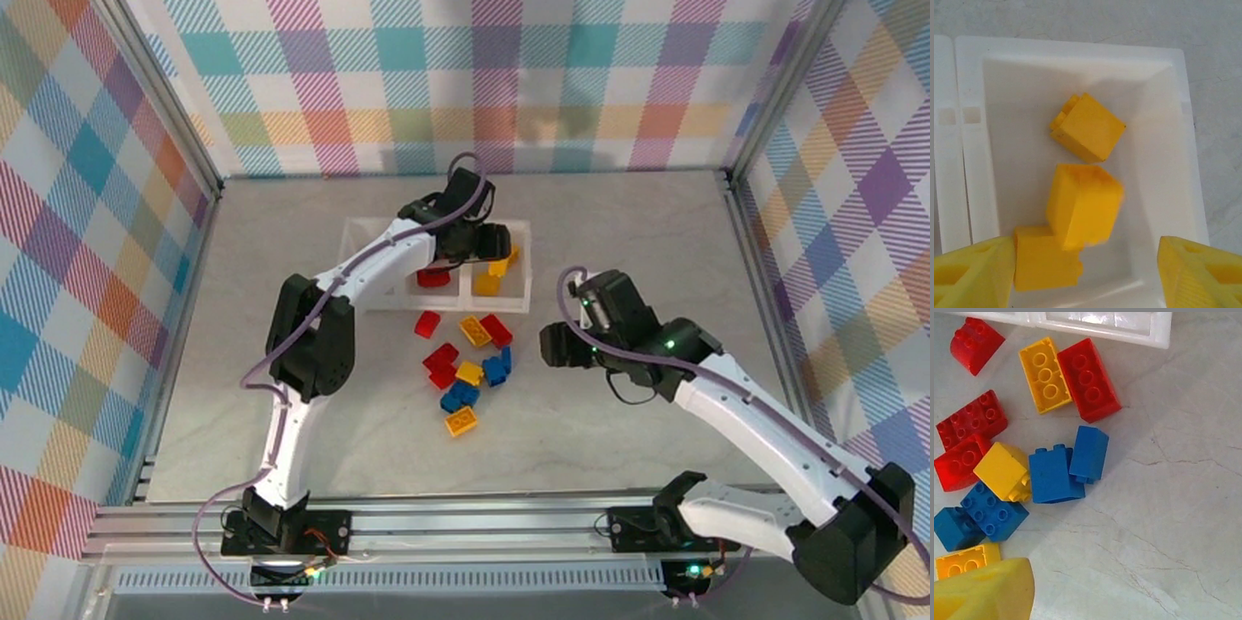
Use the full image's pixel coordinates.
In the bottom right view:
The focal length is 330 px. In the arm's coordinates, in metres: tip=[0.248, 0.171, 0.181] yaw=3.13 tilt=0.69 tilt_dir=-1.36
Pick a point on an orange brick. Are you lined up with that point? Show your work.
Orange brick: at (966, 560)
Spot straight below the gripper: (1183, 539)
Gap right in the picture ≈ -0.178 m
Gap up in the picture ≈ -0.015 m
Picture right, in the arm's axes = (cos(yaw), sin(yaw)) = (cos(3.13), sin(3.13)) = (-1.000, 0.012)
Picture up, in the arm's axes = (-sin(yaw), cos(yaw)) = (-0.012, -1.000)
Move = gap right × picture right + gap up × picture up = -0.178 × (-1.000, 0.012) + (-0.015) × (-0.012, -1.000) = (0.178, 0.013) m
Goal = tip + move = (0.248, 0.171) + (0.178, 0.013) = (0.426, 0.184) m
Distance to move = √(0.178² + 0.013²) = 0.178 m
Lined up (within 0.02 m)? 0.178 ≥ 0.02, so no
